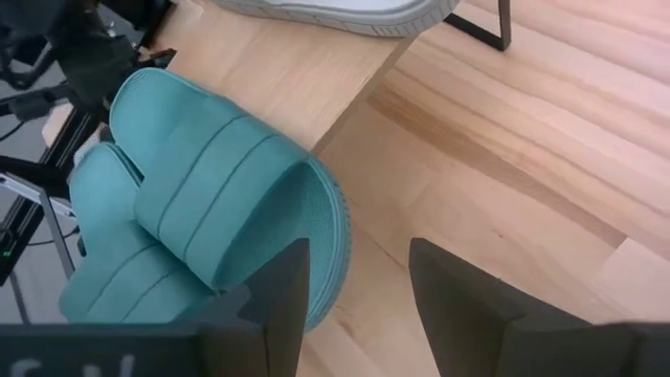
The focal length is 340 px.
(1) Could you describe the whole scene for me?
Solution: A pair of teal slides with wide straps sits at the left, by the end of a wooden board, with part of a pale grey sole visible on the board above. Pale wood with visible grain fills the right side, and dark equipment clutters the upper left. Two black gripper fingers reach in from the bottom edge.
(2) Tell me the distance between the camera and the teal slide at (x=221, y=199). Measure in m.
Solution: About 0.195 m.
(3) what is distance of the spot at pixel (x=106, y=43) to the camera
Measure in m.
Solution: About 0.348 m.
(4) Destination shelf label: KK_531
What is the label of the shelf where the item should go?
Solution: The destination shelf label is KK_531.
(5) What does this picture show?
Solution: It shows a black gripper reaching towards a pair of teal slides beside a wooden board, with part of a light grey piece of footwear at the top.
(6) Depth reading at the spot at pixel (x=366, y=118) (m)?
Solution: About 0.383 m.
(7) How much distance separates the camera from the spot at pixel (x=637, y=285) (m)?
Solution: About 0.254 m.
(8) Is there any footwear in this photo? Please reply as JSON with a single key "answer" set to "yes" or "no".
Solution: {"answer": "yes"}
